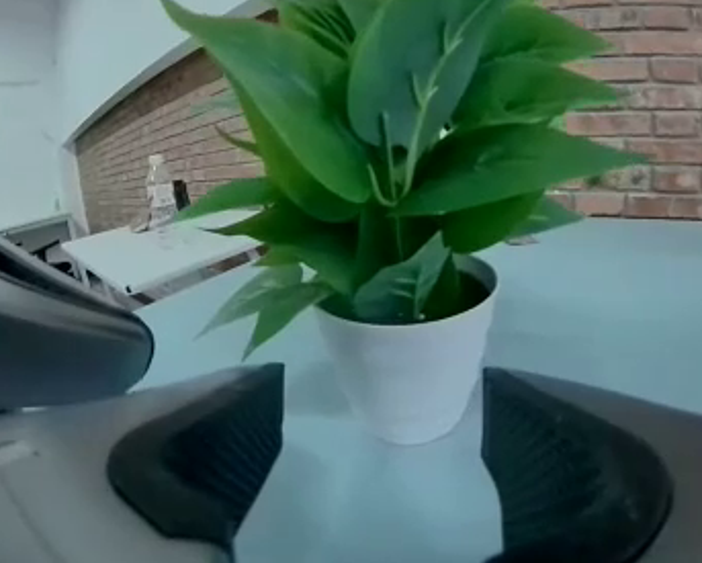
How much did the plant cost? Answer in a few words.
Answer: Can't tell from the photo.
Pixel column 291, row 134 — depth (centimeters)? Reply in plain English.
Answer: It's about 9 centimetres away.
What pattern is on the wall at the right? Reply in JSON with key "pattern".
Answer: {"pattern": "brick"}
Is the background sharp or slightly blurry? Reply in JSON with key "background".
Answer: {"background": "slightly blurry"}
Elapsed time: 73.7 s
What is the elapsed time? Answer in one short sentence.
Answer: The elapsed time is 73.7 s.
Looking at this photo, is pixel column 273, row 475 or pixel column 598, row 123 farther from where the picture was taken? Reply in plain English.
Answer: Pixel column 598, row 123 is further.
